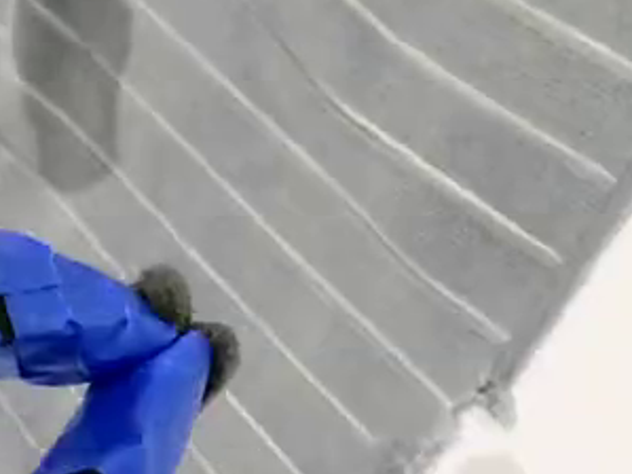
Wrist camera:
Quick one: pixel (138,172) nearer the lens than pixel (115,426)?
No
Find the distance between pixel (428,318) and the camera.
0.224 meters
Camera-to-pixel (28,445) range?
0.286 meters
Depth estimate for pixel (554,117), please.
0.213 meters
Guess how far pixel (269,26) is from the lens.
0.251 meters
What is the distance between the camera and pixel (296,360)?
0.241 meters
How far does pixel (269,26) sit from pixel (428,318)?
0.088 meters
